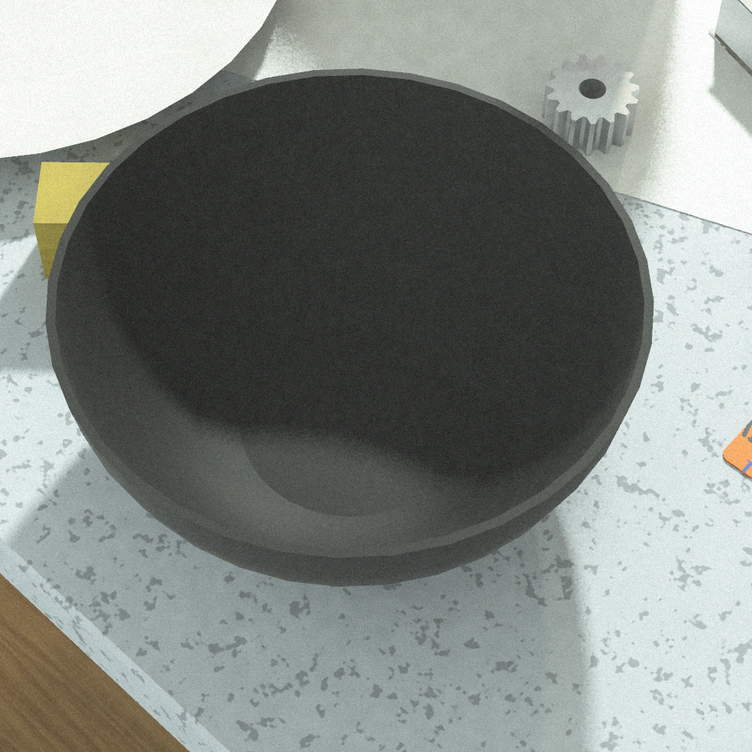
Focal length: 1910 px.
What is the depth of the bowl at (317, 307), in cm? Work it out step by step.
Actual size: about 18.9 cm
Edge pixels: (88, 189), (602, 455)
Apparent size = sqrt((602 - 88)^2 + (455 - 189)^2) = 579 px
Distance = focal length * actual size / apparent size = 1910 * 18.9 / 579 = 62.3 cm
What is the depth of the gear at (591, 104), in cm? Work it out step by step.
Actual size: about 3.5 cm
Edge pixels: (543, 99), (635, 110)
Apparent size = sqrt((635 - 543)^2 + (110 - 99)^2) = 93 px
Distance = focal length * actual size / apparent size = 1910 * 3.5 / 93 = 71.9 cm
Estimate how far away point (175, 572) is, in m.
0.63
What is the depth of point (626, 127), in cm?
72.8
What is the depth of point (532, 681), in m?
0.61
